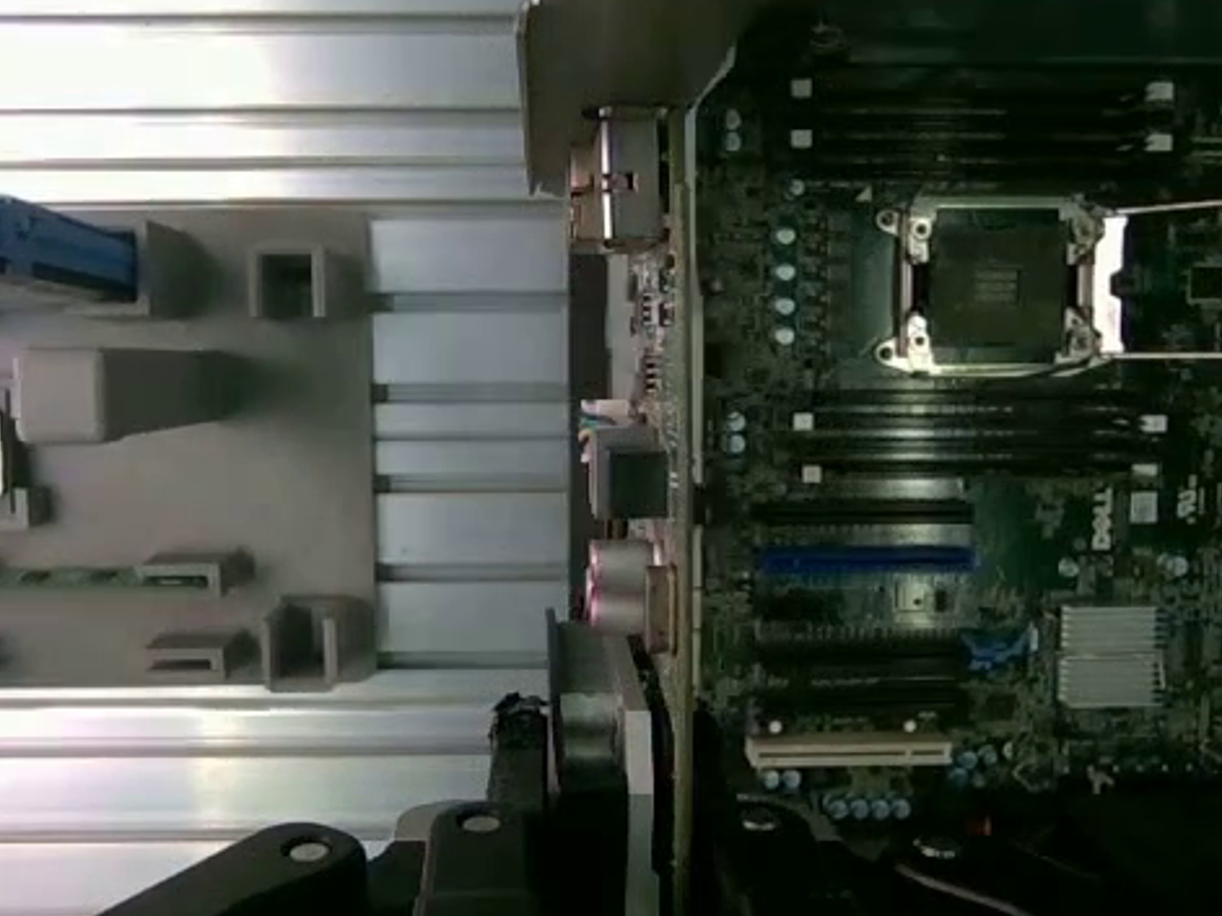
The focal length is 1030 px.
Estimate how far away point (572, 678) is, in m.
0.133
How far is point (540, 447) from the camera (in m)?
0.451
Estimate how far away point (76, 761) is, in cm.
45.8
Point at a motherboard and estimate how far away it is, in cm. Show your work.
Position in the image: (1007, 302)
Endpoints: (979, 793), (1021, 71)
Span in pixels = √((1021 - 979)² + (793 - 71)²) = 723 px
Real span ≈ 30.5 cm
Depth = focal length × real span / span in pixels = 1030 × 30.5 / 723 = 43.5 cm
